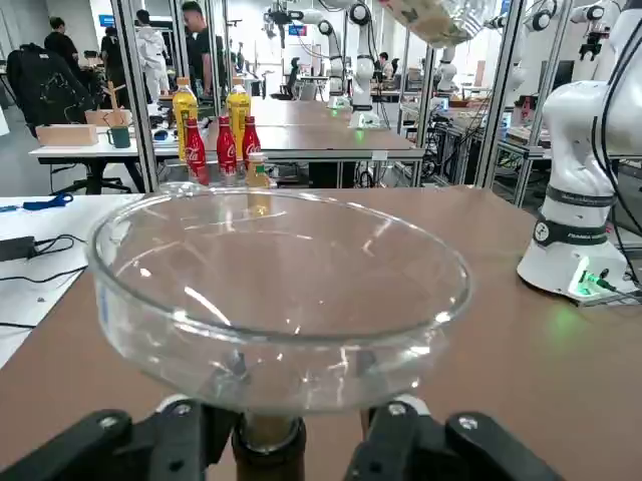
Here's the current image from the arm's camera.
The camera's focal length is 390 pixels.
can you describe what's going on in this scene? a clear round bowl-like object is right in front of a black gripper, above a brown table. white robot arms stand around the room among metal frames, and there are red and yellow bottles further back. a few people are in the background of what looks like a robotics lab.
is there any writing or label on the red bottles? yes, the red bottles have pale lettering or labels on their fronts.
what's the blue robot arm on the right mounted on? that arm is white, and it's on a brown tabletop
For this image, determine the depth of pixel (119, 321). 10.4 cm.
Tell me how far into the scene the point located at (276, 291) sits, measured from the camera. 19.6 cm.
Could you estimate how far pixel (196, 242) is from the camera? 18.6 cm.
